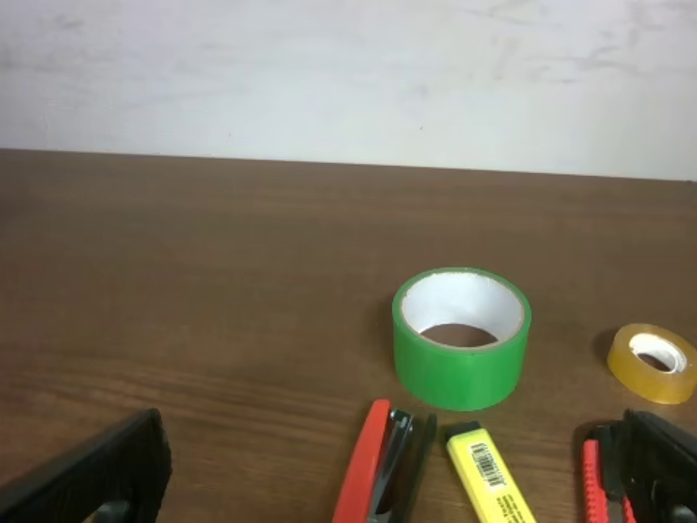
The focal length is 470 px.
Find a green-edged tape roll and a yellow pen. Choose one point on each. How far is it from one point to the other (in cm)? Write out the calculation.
Green-edged tape roll: at (461, 378), depth ≈ 28.0 cm
Yellow pen: at (492, 493), depth ≈ 23.5 cm
Difference across the image ≈ 4.8 cm
Depth difference = 28.0 - 23.5 = 4.5 cm
Distance = sqrt(difference across the image^2 + depth difference^2) = sqrt(4.8^2 + 4.5^2) = 6.6 cm
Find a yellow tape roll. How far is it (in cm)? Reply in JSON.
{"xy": [643, 342], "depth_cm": 32.4}
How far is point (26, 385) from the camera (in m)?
0.319
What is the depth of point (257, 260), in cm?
44.4
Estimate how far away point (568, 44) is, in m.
0.522
